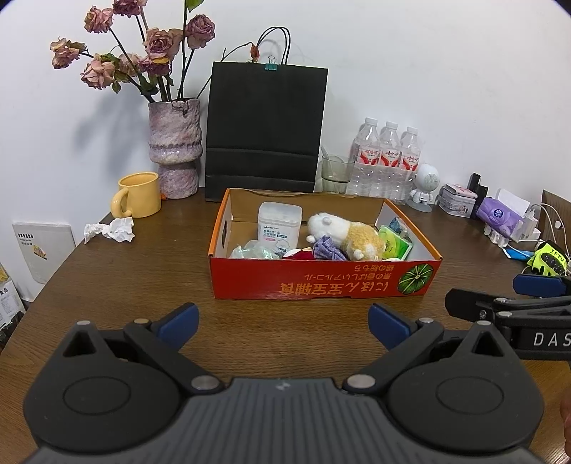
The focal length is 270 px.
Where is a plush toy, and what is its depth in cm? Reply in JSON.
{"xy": [357, 239], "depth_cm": 39.0}
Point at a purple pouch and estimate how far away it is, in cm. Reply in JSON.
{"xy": [494, 213], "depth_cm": 57.1}
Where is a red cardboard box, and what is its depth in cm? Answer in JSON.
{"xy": [236, 279], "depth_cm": 32.9}
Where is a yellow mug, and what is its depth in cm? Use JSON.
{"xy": [137, 198], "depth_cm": 50.1}
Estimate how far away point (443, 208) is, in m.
0.74
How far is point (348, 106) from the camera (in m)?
0.63
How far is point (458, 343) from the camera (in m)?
0.08
